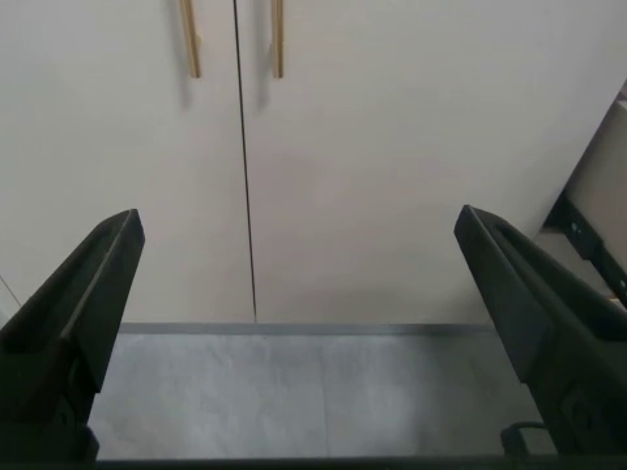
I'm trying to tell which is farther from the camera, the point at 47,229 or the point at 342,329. The point at 342,329.
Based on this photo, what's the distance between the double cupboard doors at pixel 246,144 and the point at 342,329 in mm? 462 mm.
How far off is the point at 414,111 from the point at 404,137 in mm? 31 mm.
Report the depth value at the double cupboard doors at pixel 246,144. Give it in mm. 463 mm.
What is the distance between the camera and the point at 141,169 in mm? 474 mm.
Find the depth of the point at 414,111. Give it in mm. 455 mm.
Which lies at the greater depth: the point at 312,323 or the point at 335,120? The point at 312,323.
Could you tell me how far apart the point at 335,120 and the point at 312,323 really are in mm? 381 mm.
